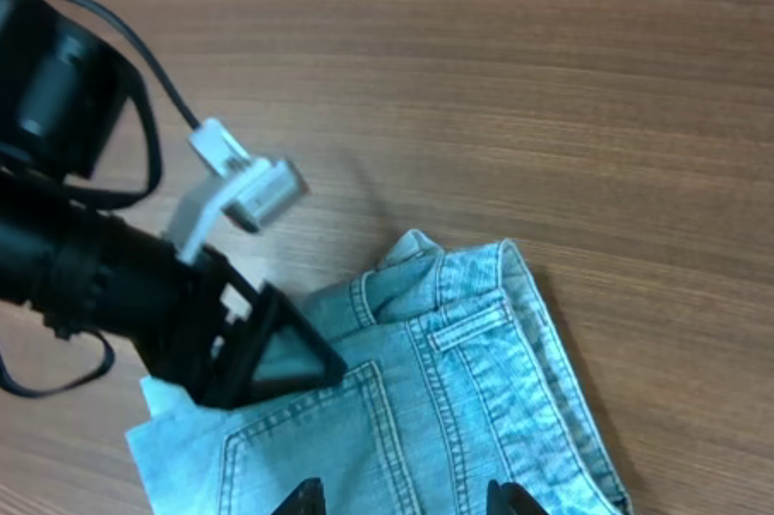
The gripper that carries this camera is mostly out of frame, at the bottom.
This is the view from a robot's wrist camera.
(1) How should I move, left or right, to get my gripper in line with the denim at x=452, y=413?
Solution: It's right for the denim at x=452, y=413.
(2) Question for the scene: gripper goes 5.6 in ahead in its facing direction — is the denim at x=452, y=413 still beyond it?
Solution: Yes
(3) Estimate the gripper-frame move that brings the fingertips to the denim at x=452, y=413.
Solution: It's 0.7 in right, 4.8 in down and 7.7 in forward.
